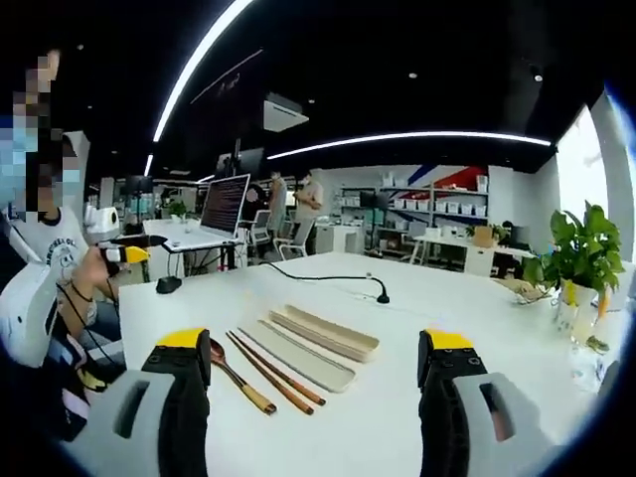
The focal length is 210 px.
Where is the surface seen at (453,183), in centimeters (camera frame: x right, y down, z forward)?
(326.5, -128.4, 403.4)

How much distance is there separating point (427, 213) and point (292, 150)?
3560mm

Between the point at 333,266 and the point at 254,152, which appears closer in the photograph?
the point at 333,266

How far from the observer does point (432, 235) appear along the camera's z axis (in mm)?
2810

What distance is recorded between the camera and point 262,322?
0.406m

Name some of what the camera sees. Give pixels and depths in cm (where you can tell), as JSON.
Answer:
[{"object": "spoon", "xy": [237, 377], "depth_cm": 22.8}, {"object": "white table", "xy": [397, 428]}, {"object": "cutlery case", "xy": [325, 334]}]

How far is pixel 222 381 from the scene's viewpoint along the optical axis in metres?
0.223

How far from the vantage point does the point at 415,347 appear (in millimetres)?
328

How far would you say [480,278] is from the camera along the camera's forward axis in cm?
75.2

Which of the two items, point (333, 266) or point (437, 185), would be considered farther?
point (437, 185)

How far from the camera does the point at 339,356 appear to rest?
314mm

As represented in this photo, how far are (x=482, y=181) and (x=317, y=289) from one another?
192.36 inches

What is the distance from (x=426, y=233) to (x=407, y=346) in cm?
297.3

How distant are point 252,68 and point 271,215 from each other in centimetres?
252.7

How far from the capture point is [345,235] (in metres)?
3.792

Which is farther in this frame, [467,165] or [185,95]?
[467,165]

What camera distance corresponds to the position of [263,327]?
0.390 m

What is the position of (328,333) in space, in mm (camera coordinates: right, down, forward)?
(27, 186, 380)
